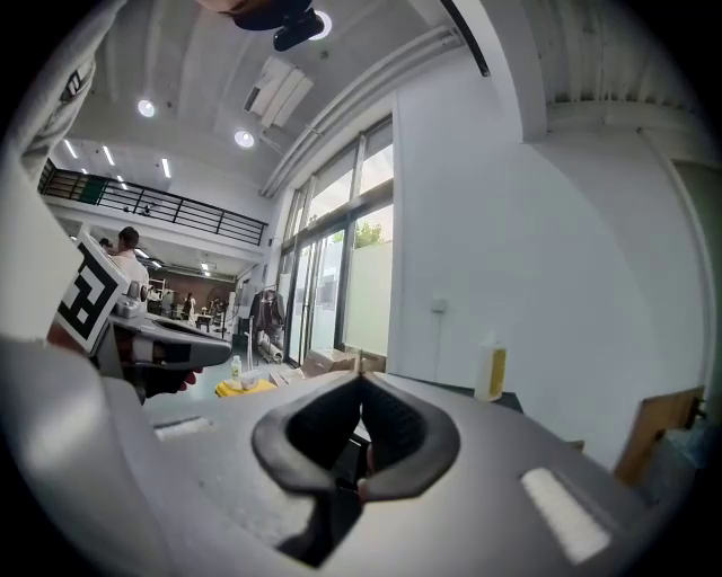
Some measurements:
Locate a bottle and estimate the distance from the camera (m). (489, 373), 0.5 m
